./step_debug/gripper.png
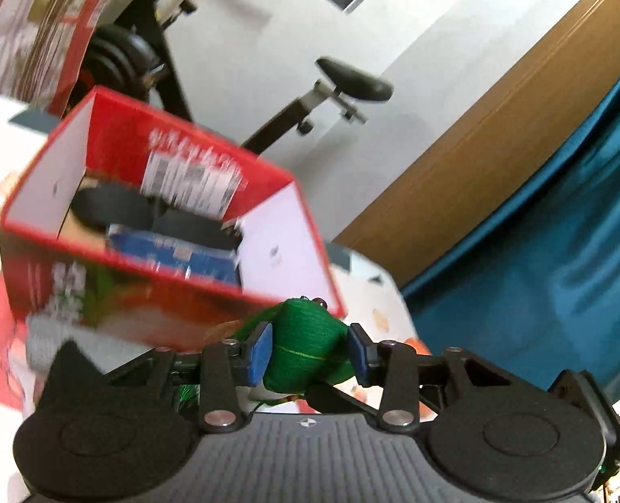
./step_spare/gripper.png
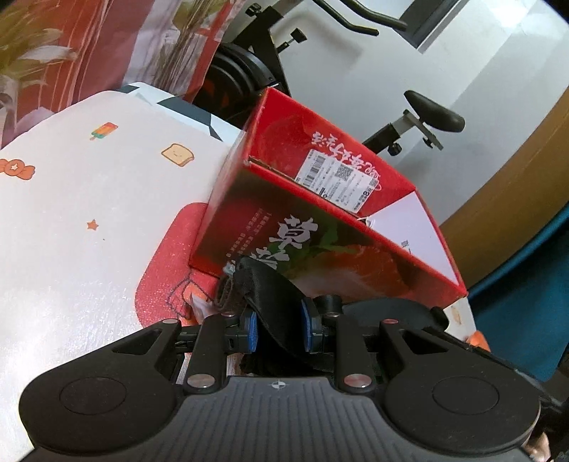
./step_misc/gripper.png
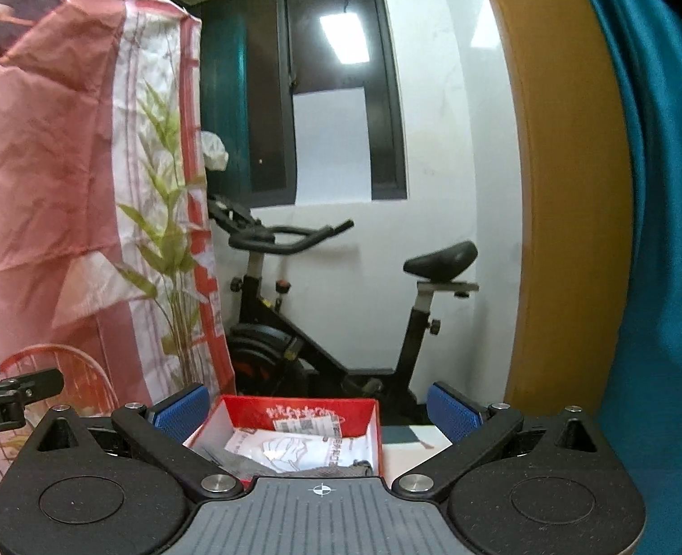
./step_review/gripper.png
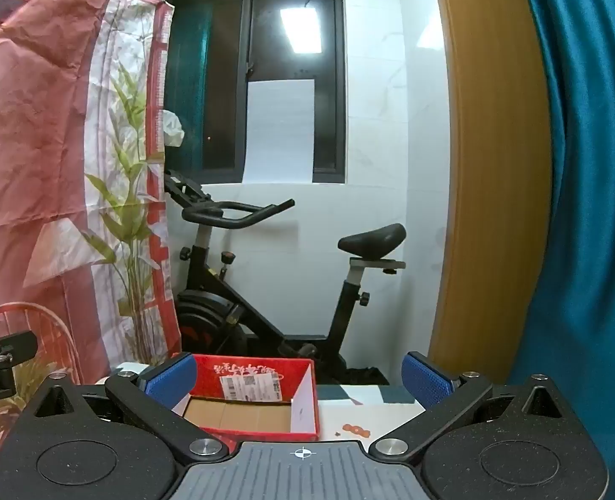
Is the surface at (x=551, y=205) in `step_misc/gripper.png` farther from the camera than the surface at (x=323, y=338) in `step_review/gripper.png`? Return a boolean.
false
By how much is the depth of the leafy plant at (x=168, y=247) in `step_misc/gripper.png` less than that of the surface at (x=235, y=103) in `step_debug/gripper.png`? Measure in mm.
216
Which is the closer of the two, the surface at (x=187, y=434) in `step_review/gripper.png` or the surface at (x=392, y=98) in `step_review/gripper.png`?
surface at (x=187, y=434) in `step_review/gripper.png`
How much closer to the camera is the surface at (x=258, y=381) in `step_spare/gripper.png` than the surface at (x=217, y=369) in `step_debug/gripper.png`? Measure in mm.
21
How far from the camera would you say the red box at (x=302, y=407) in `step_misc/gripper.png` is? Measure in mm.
587
